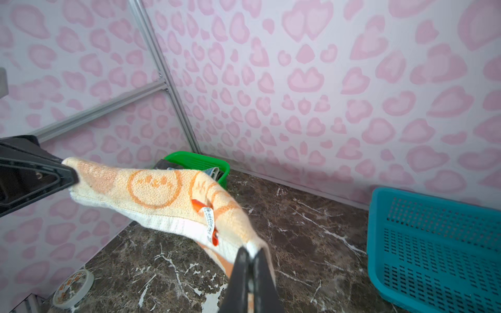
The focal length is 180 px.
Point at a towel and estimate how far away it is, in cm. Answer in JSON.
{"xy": [154, 196], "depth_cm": 16.6}
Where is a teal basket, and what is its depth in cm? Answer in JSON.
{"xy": [434, 239], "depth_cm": 45.5}
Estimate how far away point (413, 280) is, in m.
0.40
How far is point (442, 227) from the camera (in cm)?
44.1
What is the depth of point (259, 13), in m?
0.46
